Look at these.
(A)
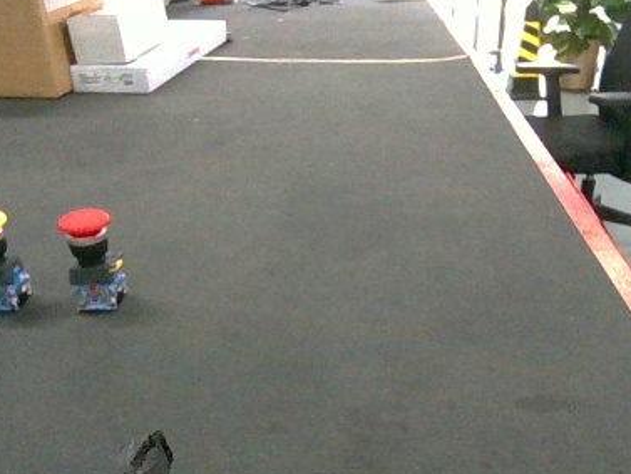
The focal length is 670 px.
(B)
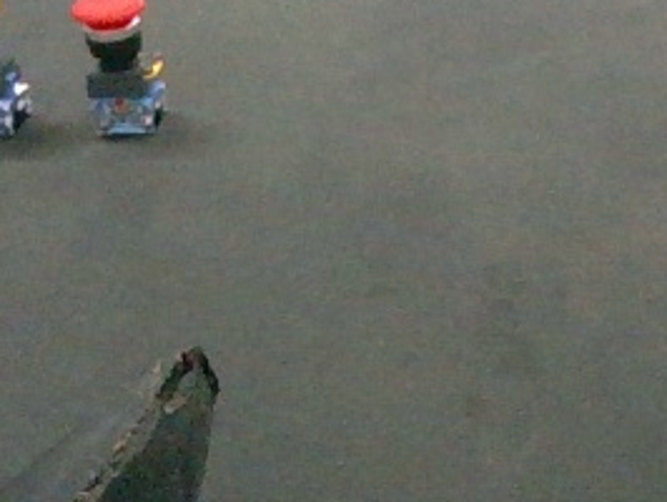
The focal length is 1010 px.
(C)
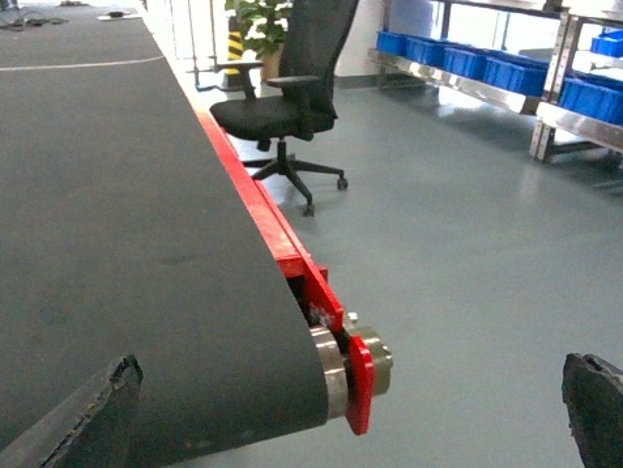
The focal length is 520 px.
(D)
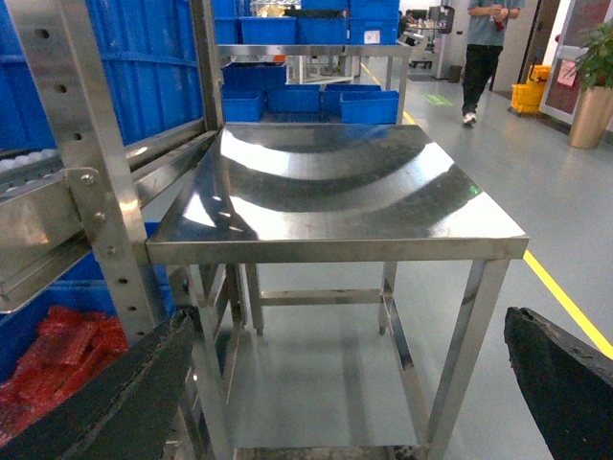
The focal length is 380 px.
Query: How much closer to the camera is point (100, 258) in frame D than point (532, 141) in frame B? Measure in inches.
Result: 3.1 inches
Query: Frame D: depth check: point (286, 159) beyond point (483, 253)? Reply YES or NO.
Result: YES
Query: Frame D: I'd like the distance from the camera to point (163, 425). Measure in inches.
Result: approximately 3.3 inches
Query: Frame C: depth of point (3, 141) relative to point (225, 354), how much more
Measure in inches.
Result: approximately 18.6 inches
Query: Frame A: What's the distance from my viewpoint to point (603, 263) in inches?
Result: approximately 24.7 inches
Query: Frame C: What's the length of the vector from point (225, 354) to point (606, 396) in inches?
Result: approximately 14.6 inches
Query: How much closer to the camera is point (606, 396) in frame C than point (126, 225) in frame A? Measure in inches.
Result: 25.2 inches
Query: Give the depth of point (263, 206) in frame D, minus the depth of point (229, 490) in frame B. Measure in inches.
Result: 10.0 inches
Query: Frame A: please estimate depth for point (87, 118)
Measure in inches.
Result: approximately 43.3 inches
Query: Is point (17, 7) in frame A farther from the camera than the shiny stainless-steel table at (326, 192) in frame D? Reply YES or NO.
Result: YES
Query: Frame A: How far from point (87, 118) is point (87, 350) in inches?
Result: approximately 26.6 inches
